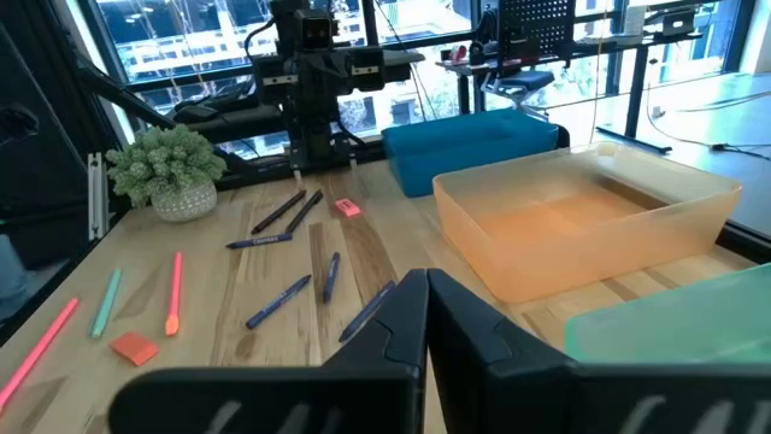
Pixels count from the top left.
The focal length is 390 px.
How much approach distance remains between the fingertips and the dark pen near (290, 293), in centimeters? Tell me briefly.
Something like 25.9 centimeters.

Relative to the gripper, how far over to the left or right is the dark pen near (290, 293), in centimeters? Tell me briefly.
About 11.9 centimeters left, I think.

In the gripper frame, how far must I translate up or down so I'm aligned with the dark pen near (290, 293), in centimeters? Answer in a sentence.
Go 16.2 centimeters down.

